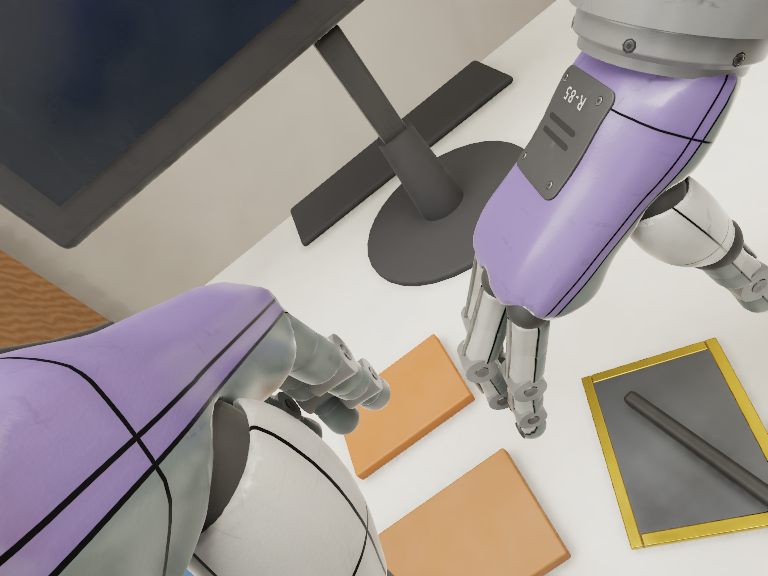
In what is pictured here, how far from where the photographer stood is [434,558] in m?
0.392

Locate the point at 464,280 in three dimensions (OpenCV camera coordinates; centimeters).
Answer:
(8.8, -0.8, 57.4)

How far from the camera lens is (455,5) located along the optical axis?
1787 millimetres

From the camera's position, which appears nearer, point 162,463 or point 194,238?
point 162,463

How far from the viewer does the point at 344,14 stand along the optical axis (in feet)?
1.604

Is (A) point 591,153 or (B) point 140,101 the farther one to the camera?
(B) point 140,101

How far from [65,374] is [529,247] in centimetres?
15.6

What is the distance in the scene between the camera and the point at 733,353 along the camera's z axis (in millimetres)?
374

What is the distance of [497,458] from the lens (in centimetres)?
41.2

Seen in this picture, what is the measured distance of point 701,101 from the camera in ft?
0.513

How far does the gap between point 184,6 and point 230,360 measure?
451mm

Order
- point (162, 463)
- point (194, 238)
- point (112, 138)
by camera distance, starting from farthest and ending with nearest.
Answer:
point (194, 238) → point (112, 138) → point (162, 463)

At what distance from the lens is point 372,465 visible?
0.478 metres

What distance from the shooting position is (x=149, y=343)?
3.27 inches

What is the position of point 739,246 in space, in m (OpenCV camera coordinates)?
(0.134, -0.016, 0.199)

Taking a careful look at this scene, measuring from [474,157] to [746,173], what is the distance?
0.313 meters

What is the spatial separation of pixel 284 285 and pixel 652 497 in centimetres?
56.5

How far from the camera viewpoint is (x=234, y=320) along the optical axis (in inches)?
4.27

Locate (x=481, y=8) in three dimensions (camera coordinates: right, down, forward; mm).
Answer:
(337, -967, 1818)

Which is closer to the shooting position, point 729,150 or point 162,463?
point 162,463

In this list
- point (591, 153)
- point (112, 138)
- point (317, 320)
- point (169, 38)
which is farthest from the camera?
point (317, 320)

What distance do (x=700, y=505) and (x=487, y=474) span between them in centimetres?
14.3
